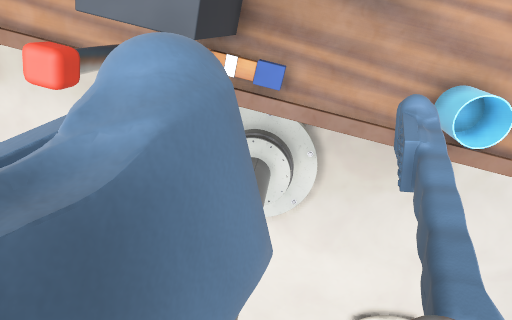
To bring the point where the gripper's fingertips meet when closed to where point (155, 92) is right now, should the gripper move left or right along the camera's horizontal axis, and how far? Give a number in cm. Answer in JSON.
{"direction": "left", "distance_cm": 1.6}

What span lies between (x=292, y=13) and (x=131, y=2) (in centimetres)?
29.1

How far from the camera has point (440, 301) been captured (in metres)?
0.075

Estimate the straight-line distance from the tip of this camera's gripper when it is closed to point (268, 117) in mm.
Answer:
1225

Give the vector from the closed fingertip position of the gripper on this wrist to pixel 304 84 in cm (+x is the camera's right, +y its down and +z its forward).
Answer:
(8.0, -12.5, 42.5)

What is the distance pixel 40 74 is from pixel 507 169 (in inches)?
27.77

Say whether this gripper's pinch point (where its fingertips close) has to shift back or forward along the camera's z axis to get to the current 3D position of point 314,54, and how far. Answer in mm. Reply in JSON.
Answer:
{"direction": "forward", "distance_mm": 404}

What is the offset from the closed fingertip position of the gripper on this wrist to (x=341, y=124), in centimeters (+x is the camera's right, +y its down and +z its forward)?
(14.8, -5.3, 42.8)

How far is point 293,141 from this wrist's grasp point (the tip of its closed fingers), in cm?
124.8

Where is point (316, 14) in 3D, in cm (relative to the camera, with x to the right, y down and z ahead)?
(10.1, -24.4, 55.6)

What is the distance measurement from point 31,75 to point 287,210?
1.363 metres

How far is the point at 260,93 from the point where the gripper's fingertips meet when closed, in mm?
456

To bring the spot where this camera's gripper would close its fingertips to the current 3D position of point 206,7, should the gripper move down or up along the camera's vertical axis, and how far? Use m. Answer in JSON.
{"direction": "up", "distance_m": 0.161}

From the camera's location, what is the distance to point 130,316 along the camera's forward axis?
23mm

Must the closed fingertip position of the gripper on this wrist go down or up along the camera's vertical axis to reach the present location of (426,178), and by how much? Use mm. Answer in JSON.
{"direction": "down", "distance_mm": 18}

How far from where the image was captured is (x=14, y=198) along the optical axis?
21 millimetres

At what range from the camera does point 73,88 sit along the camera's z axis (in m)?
1.510

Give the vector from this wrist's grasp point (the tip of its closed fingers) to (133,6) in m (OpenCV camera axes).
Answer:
(-0.140, -0.155, 0.184)

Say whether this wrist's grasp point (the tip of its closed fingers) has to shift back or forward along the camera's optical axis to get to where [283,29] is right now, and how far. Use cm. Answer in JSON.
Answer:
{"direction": "forward", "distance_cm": 39.5}

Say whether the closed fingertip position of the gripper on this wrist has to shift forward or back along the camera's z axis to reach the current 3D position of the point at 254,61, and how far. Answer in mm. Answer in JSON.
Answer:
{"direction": "forward", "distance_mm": 400}
